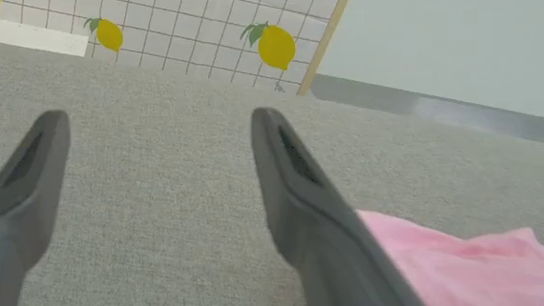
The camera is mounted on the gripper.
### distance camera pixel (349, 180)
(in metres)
0.365

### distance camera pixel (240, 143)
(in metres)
0.355

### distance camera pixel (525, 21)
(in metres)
1.233

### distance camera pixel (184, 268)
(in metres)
0.243

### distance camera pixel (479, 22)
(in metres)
1.208

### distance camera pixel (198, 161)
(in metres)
0.318

